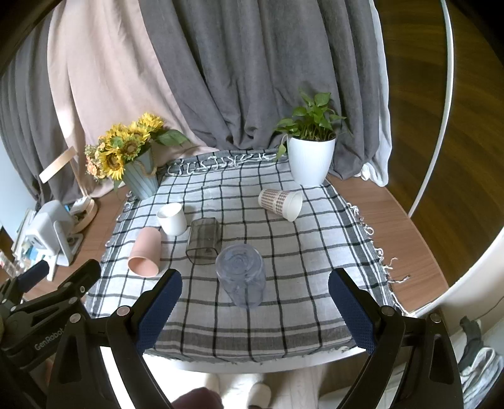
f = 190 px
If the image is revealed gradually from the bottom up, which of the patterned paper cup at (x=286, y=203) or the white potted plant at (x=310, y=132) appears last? the white potted plant
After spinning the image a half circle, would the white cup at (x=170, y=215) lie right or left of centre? right
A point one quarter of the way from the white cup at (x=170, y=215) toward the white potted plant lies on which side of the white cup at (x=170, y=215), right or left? right
